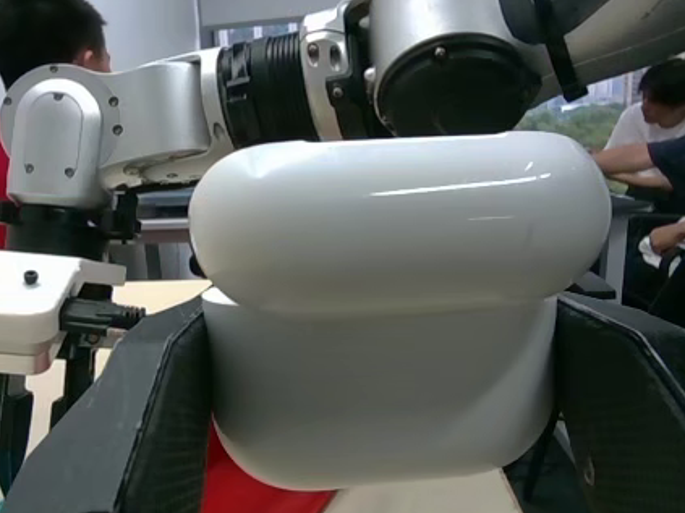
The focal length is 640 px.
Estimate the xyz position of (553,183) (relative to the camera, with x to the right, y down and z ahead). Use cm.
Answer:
(2.5, -0.9, 7.8)

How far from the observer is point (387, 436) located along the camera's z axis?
8.9 centimetres

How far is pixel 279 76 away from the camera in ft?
0.964

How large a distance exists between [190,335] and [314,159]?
0.028 metres

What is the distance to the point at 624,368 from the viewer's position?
0.251ft

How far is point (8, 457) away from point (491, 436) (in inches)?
9.85

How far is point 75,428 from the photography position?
6.3 cm

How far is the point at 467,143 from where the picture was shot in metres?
0.083

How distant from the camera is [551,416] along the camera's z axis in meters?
0.096

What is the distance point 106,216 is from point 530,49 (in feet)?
0.697

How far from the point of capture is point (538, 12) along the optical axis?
278 millimetres

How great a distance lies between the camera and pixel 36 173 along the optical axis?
0.944ft

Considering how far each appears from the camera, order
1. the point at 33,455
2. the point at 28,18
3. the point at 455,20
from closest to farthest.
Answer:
the point at 33,455 < the point at 455,20 < the point at 28,18

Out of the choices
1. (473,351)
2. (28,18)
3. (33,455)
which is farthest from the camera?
(28,18)

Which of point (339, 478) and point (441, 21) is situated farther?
point (441, 21)

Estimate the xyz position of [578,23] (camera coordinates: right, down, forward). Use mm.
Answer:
(98, -97, 271)

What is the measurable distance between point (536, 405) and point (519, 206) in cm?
3.2

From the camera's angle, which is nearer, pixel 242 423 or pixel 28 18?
pixel 242 423

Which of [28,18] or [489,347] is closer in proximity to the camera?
[489,347]

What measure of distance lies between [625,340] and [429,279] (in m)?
0.024

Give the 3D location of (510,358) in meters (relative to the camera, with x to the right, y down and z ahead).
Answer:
(0.023, 0.014, 0.090)

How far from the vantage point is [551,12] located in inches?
10.92
